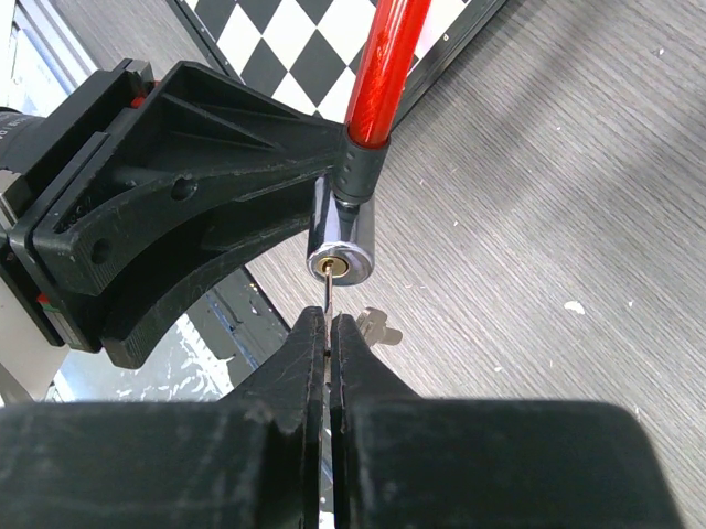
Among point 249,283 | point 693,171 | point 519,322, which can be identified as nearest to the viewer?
point 693,171

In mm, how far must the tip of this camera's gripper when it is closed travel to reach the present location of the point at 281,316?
266

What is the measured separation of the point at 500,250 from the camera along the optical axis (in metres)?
0.29

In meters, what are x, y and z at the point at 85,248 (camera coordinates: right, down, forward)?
(-0.073, -0.004, 0.127)

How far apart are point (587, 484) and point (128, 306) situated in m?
0.16

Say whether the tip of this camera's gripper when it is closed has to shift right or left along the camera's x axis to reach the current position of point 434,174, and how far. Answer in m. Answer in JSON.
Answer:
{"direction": "right", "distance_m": 0.058}

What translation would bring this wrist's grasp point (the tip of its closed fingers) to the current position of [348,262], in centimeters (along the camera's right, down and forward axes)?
(0.6, -1.8, 2.0)

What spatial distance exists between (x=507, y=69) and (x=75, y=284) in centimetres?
23.7

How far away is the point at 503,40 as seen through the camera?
0.26 meters

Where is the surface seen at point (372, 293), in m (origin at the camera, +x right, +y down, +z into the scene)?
(0.014, 0.021, 0.348)

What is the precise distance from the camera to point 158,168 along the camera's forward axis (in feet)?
0.53

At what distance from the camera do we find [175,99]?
0.562ft

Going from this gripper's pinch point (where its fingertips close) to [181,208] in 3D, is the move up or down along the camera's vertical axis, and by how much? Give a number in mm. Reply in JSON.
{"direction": "up", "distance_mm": 36}

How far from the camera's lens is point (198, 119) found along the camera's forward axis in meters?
0.17

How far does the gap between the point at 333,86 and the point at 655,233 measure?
0.20m

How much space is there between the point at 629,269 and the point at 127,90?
0.25m

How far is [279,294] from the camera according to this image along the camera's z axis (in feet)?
1.33

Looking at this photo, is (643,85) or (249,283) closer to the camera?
(643,85)

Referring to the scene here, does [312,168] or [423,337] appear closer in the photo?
[312,168]

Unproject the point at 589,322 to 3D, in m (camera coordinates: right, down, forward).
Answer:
(0.130, 0.032, 0.265)

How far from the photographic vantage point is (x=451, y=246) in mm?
304

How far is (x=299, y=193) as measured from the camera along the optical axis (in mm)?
203

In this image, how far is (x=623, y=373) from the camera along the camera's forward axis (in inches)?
10.23

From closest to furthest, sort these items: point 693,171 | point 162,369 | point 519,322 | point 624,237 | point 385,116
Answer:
point 385,116
point 693,171
point 624,237
point 519,322
point 162,369

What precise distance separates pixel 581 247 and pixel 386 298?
0.436 ft

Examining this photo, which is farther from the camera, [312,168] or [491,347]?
[491,347]

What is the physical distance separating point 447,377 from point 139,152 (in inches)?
9.59
